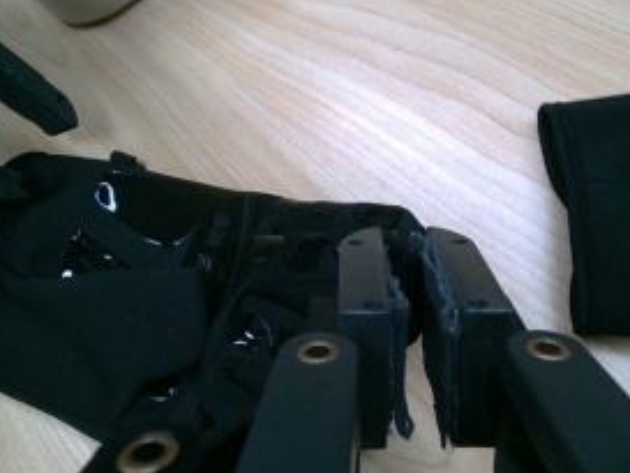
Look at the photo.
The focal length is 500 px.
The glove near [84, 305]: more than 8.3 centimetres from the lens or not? Yep.
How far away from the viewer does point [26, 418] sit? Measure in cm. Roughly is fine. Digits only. 19
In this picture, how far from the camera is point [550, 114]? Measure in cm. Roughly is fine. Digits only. 18
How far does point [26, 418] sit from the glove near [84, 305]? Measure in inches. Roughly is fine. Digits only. 2
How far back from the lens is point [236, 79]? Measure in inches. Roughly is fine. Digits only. 9
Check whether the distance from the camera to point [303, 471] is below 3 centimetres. Nope.
